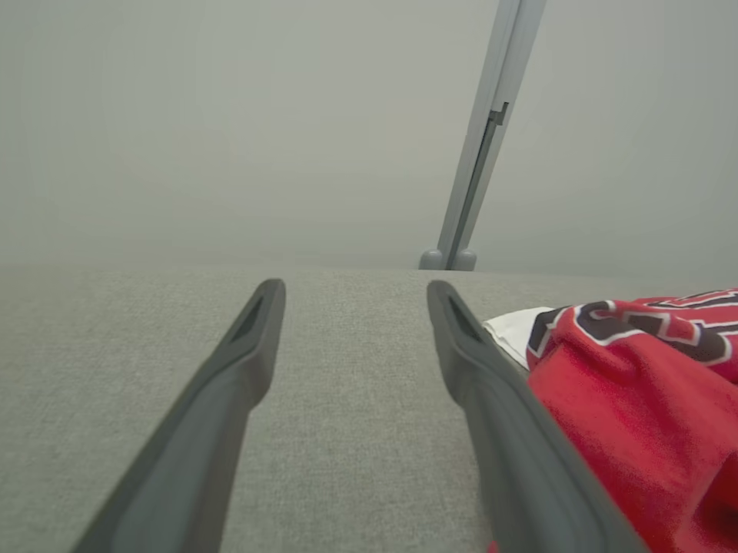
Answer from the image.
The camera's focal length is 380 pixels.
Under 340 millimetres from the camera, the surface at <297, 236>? No.
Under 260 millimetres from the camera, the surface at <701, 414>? Yes.
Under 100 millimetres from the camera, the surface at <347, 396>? No.
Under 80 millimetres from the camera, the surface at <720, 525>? No.
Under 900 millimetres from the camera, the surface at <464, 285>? Yes.
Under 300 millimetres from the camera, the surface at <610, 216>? No.
